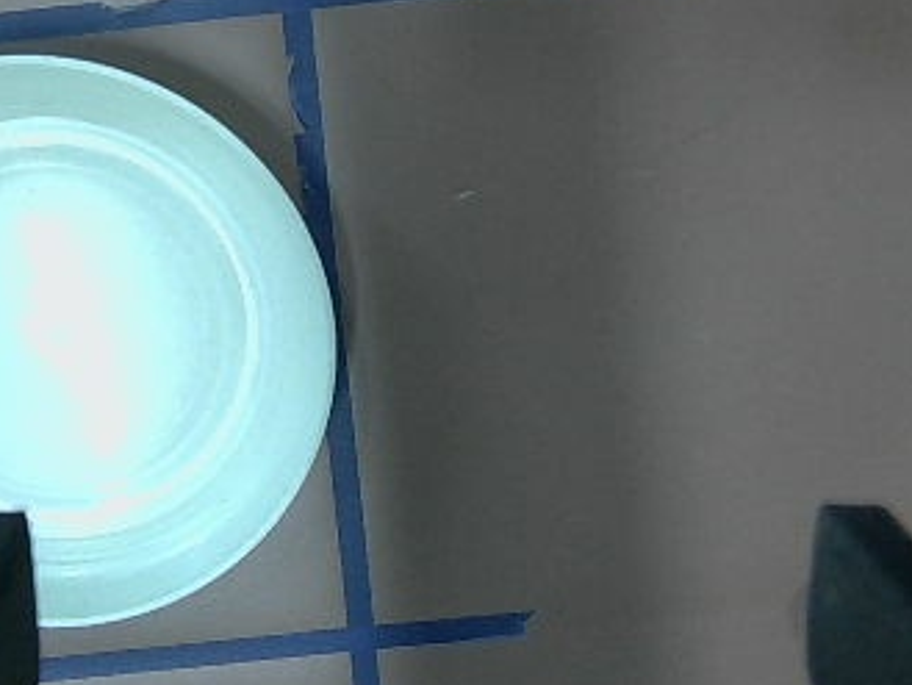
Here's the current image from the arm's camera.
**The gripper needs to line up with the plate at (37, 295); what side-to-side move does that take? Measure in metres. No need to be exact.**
Left 0.12 m

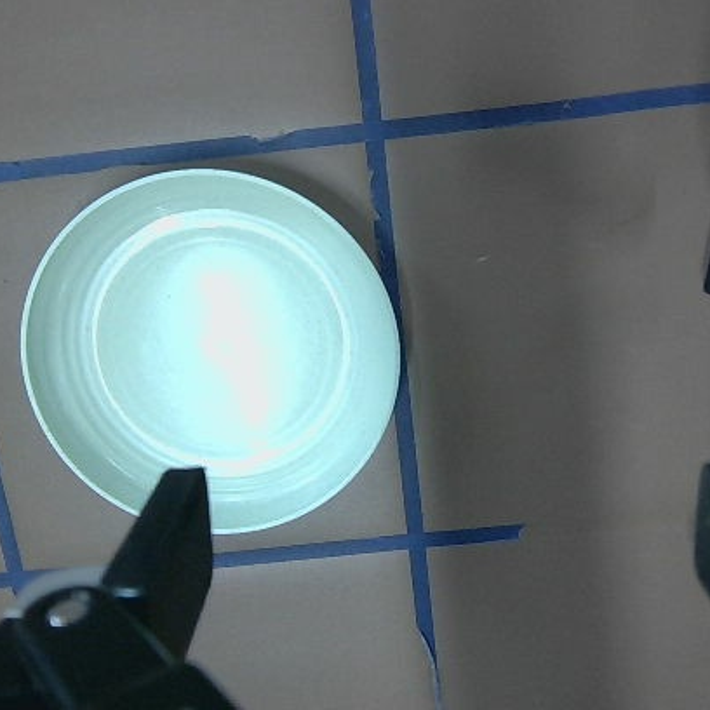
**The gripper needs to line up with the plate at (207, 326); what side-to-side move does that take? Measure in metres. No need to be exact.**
Left 0.12 m

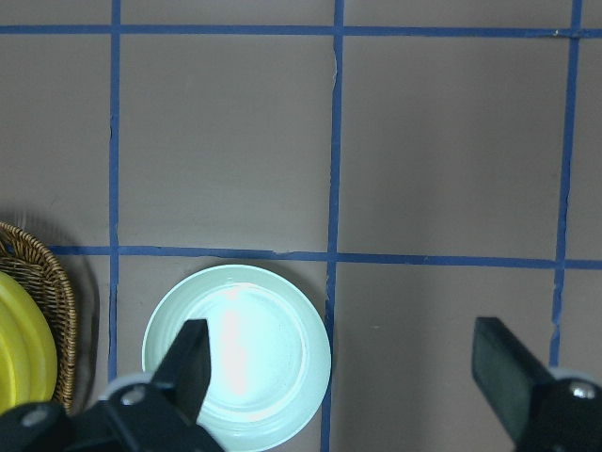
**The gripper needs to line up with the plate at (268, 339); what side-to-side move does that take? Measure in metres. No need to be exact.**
Left 0.06 m

